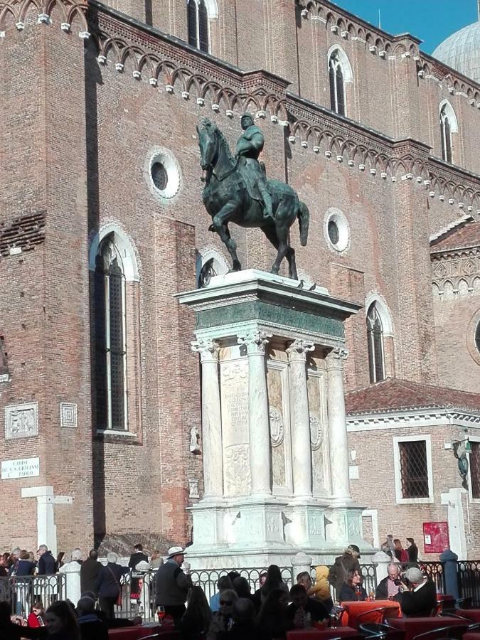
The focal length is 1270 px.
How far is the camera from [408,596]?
1175 centimetres

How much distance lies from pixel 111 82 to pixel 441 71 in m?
16.2

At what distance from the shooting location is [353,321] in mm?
32938

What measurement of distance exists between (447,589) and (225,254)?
1120 centimetres

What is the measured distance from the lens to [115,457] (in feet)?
82.2

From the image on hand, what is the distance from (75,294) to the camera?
24.0 m

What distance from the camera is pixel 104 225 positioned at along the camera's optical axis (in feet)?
84.6

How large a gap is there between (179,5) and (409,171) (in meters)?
9.02

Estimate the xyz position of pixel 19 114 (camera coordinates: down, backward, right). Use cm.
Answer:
(-394, -2427, -421)

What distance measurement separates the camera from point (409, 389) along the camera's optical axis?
3016 centimetres

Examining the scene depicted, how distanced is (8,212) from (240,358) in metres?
8.31

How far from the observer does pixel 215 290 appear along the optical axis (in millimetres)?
17609

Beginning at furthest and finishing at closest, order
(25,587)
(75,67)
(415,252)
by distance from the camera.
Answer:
(415,252)
(75,67)
(25,587)

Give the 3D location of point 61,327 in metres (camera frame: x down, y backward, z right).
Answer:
(0.14, -23.59, -3.32)

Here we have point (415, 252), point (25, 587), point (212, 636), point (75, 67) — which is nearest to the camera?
point (212, 636)

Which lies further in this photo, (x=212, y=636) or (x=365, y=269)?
(x=365, y=269)

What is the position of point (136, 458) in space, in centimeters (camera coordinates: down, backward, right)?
(278, -2555, -207)

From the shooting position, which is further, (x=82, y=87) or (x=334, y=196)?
(x=334, y=196)

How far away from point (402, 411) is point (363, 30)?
1315cm

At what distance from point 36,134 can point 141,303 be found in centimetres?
441

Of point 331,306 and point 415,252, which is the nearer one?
point 331,306

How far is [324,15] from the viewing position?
3519 centimetres

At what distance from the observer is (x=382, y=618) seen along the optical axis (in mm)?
12031
